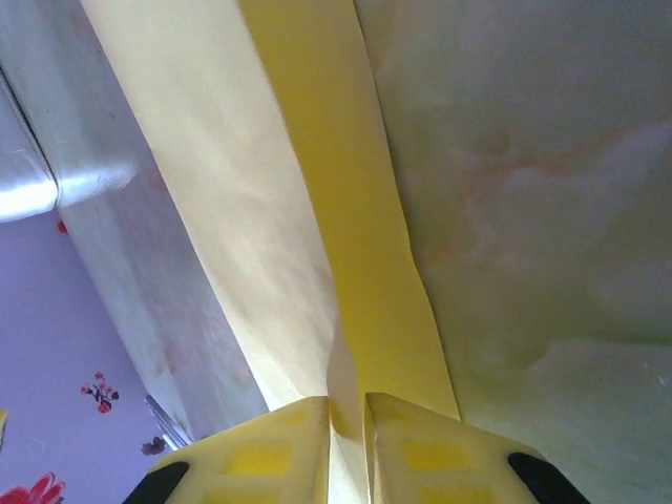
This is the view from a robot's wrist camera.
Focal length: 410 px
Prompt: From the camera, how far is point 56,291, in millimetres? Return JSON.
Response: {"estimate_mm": 636}

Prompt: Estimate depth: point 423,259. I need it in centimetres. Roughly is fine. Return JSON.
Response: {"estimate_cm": 8}

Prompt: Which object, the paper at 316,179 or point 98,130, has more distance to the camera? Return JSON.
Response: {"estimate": "point 98,130"}

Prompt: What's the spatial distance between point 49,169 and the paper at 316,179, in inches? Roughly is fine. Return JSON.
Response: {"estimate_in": 20}

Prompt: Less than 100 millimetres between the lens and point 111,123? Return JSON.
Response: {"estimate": false}

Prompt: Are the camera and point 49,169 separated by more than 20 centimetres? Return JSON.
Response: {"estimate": true}

